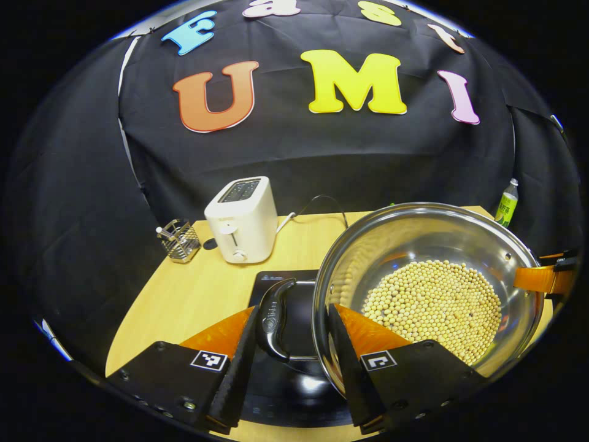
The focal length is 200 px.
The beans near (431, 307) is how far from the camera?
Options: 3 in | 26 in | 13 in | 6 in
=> 6 in
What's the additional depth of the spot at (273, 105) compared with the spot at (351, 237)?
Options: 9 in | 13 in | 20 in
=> 13 in
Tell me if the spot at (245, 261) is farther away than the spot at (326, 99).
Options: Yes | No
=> No
